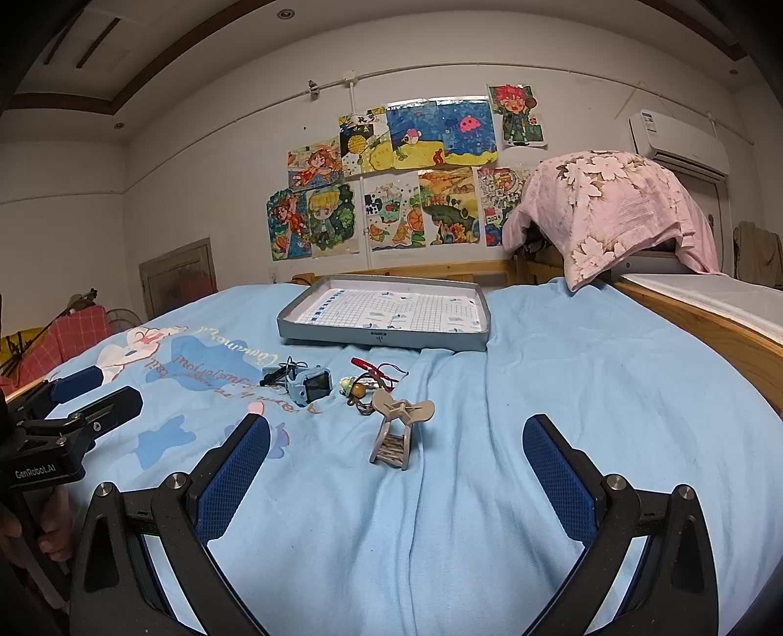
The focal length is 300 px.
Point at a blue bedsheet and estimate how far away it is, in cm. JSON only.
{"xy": [458, 544], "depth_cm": 13.9}
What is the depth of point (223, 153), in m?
1.383
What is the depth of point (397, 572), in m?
0.131
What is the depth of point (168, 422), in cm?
23.0
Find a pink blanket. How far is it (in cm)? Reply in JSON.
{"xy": [602, 206], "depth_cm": 48.8}
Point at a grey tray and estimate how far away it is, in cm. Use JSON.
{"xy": [292, 329], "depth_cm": 48.1}
